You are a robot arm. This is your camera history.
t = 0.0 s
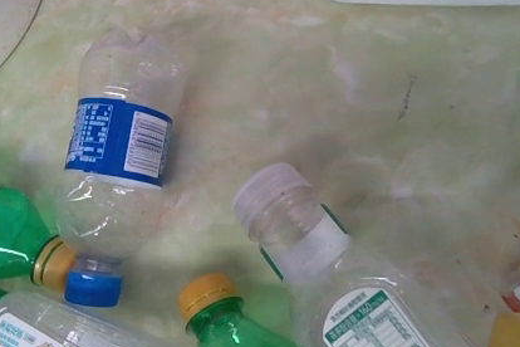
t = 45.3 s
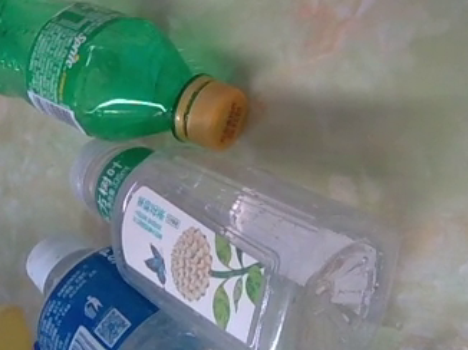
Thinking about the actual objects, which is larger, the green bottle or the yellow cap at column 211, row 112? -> The green bottle
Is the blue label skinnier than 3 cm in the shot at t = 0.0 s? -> No
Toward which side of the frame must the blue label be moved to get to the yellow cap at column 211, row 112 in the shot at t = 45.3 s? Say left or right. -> Right
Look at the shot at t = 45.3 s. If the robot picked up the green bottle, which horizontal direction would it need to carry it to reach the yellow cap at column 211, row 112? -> Right
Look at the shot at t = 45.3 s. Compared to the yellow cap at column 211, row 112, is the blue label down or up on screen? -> Down
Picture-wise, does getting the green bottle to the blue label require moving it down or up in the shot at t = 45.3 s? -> Down
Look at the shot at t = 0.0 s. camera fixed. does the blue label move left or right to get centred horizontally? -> Right
